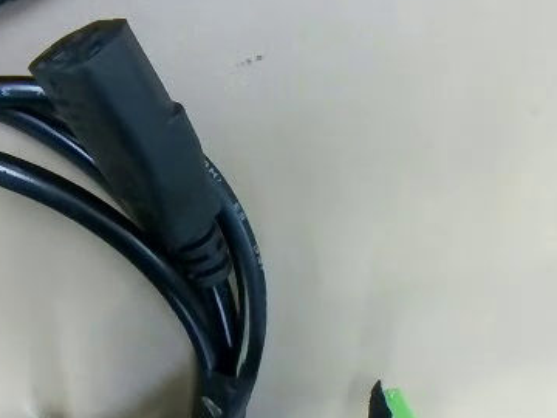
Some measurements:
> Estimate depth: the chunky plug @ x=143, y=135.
9.3 centimetres
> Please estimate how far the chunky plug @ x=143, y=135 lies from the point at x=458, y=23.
8.5 centimetres
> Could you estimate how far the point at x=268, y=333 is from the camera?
14.7 centimetres
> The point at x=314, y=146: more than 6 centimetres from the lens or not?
yes
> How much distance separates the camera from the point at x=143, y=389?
14.7 centimetres
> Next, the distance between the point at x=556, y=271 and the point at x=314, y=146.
8.6 centimetres
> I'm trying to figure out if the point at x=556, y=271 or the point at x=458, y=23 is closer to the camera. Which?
the point at x=458, y=23
